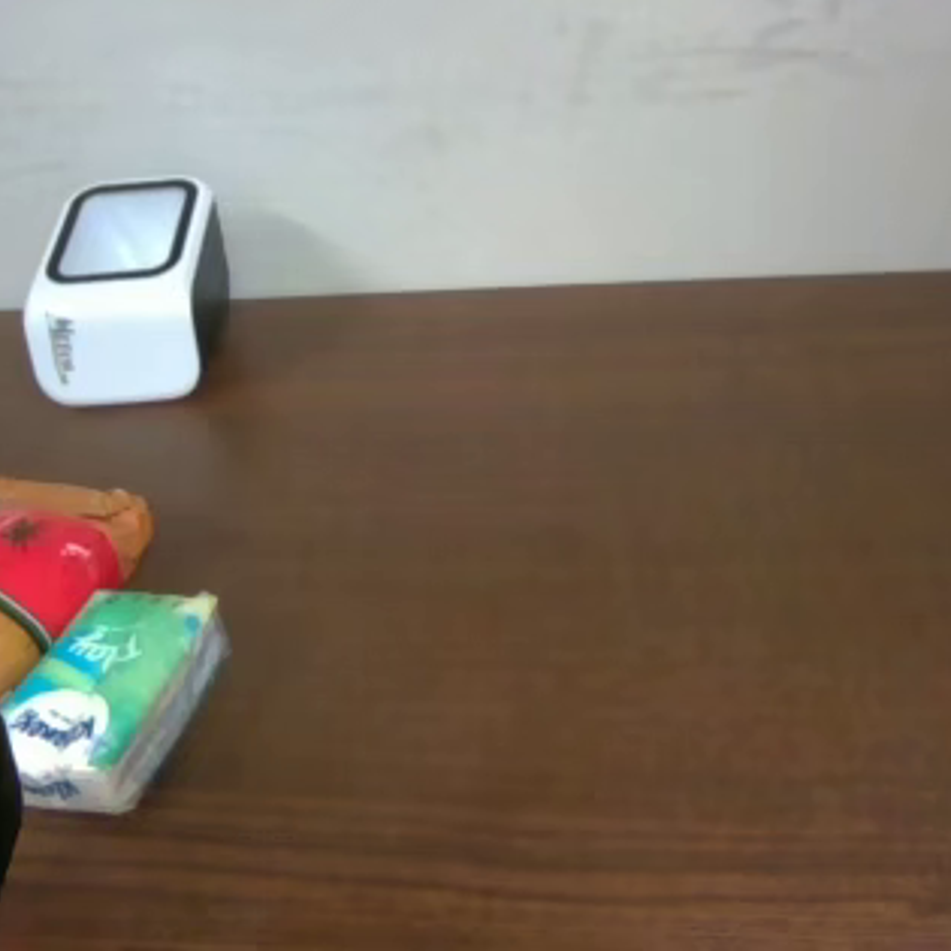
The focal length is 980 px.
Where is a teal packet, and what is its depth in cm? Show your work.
Pixel: (98, 710)
Opposite edges: (35, 805), (168, 600)
Size in the image = √((168 - 35)² + (805 - 600)²) = 244 px
True size ≈ 7.4 cm
Depth = focal length · true size / size in the image = 980 · 7.4 / 244 = 29.7 cm
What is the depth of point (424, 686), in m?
0.338
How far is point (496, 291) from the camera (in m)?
0.637
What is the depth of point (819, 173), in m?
0.587
